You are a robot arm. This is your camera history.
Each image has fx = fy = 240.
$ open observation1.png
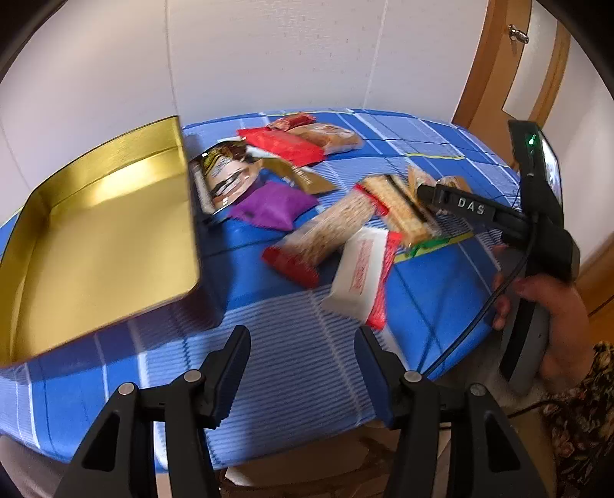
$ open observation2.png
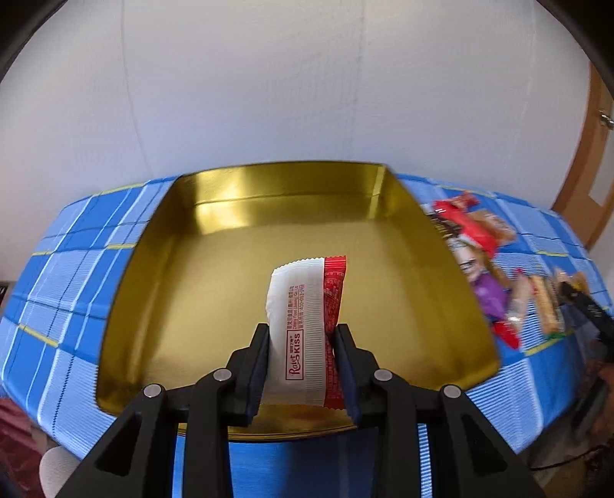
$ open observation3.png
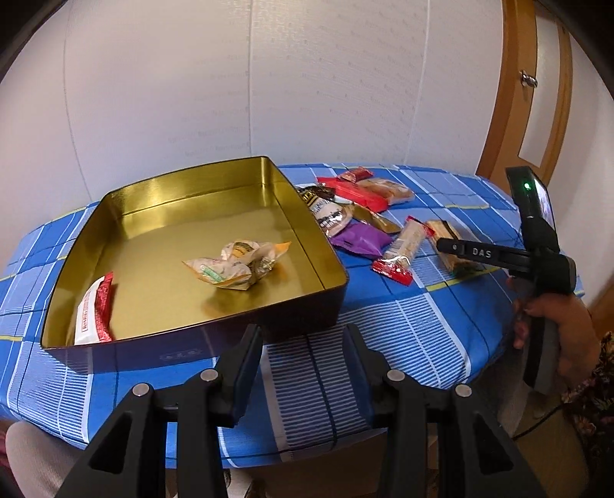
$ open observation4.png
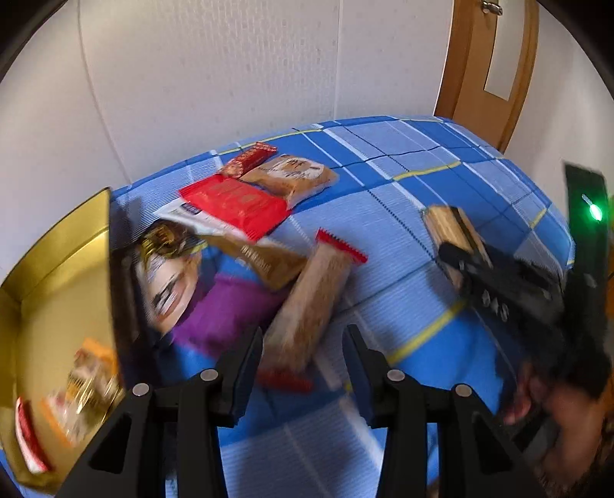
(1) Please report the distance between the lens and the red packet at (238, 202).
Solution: The red packet at (238, 202) has a depth from the camera of 20.1 centimeters.
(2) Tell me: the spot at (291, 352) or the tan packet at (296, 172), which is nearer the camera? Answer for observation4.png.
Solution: Comparing the spot at (291, 352) with the tan packet at (296, 172), the nearer to the camera is the spot at (291, 352).
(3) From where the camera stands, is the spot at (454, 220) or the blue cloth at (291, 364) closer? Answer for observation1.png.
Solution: In the comparison between the spot at (454, 220) and the blue cloth at (291, 364), the closer to the camera is the blue cloth at (291, 364).
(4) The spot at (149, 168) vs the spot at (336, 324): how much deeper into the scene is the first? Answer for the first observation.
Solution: The difference in camera distance, the spot at (149, 168) minus the spot at (336, 324), is 8.1 centimeters.
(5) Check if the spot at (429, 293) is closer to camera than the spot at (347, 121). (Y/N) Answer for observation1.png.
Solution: Y.
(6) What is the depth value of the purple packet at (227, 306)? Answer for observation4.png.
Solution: The purple packet at (227, 306) lies at roughly 14.0 centimeters from the camera.
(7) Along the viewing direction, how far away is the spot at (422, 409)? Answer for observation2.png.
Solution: In camera coordinates, the spot at (422, 409) has a depth of 6.1 centimeters.
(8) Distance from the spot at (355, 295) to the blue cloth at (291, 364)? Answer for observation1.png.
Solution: Taking depth into account, the blue cloth at (291, 364) and the spot at (355, 295) are 6.3 centimeters apart.
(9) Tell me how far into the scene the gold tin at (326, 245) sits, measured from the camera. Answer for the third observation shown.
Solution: The camera's distance to the gold tin at (326, 245) comes out to 19.6 centimeters.
